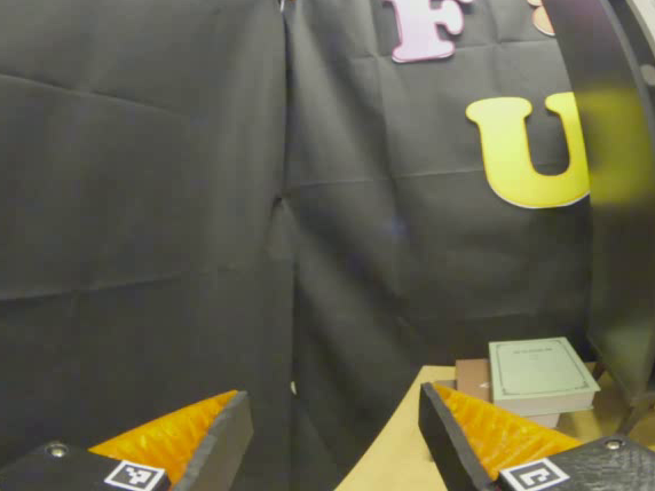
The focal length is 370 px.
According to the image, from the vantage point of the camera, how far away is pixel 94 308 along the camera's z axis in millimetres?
527

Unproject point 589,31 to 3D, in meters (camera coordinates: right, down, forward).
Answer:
(0.428, -0.380, 0.377)

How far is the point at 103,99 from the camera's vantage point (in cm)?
53.4

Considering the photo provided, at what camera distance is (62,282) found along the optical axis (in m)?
0.48

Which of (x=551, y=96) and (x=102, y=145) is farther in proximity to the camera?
(x=551, y=96)

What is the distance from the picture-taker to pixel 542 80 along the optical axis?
2.447 ft

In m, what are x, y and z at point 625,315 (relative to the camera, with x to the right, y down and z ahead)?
(0.465, 0.141, 0.425)

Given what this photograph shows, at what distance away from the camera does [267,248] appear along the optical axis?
37.72 inches

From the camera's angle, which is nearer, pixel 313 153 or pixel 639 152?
pixel 639 152

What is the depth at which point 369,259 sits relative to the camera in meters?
0.97

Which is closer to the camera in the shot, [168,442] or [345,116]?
[168,442]

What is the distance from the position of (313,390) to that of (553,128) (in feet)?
3.58

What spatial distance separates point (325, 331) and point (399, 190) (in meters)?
0.49

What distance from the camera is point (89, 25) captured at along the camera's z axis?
46.8cm

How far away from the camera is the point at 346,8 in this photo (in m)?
0.96

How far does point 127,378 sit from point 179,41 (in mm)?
830

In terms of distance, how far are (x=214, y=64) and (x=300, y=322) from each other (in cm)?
83.7

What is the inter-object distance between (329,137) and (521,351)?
2.577 ft

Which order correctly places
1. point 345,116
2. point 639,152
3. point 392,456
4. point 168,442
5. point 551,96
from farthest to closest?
1. point 345,116
2. point 551,96
3. point 392,456
4. point 639,152
5. point 168,442

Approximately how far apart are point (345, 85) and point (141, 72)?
0.58 metres

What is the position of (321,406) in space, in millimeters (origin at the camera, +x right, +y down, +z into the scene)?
(-22, 592, 1073)

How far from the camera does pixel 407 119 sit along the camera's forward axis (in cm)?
90.6

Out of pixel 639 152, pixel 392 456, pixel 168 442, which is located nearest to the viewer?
pixel 168 442
